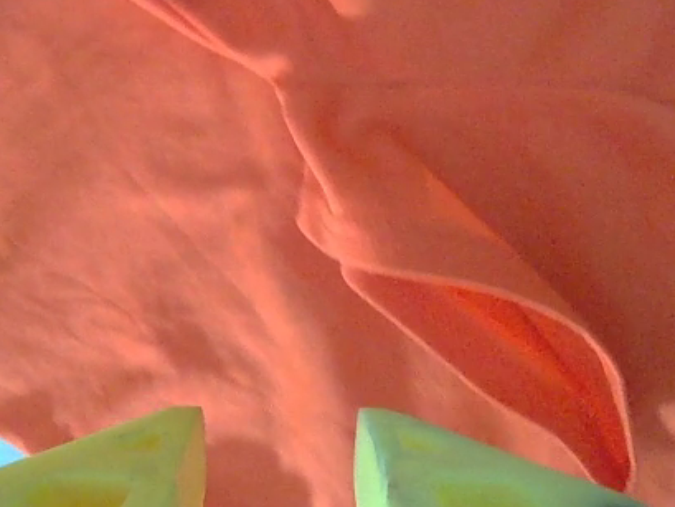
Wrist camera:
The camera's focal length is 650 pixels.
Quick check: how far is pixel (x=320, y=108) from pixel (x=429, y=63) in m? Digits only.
0.043
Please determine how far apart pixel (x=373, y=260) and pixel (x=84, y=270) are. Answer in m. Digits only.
0.159
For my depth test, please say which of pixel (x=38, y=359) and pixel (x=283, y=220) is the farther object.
pixel (x=38, y=359)
